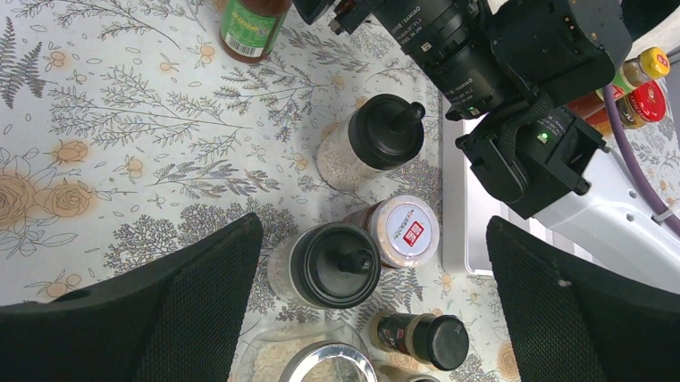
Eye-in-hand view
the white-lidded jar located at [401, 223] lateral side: Right.
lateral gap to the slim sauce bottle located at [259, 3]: 96 millimetres to the left.
